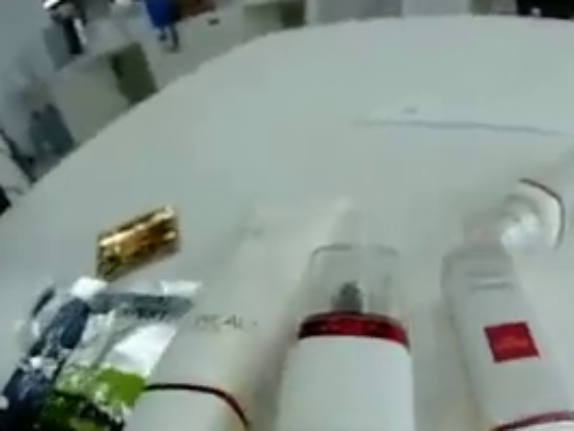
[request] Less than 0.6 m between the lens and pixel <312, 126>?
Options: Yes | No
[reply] Yes
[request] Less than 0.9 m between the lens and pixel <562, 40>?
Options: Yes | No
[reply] Yes
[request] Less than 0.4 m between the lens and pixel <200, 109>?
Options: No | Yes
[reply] No
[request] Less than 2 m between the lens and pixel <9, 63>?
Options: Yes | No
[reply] No
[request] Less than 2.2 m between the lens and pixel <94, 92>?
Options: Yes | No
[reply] No
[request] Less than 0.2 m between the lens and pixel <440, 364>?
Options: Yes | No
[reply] Yes
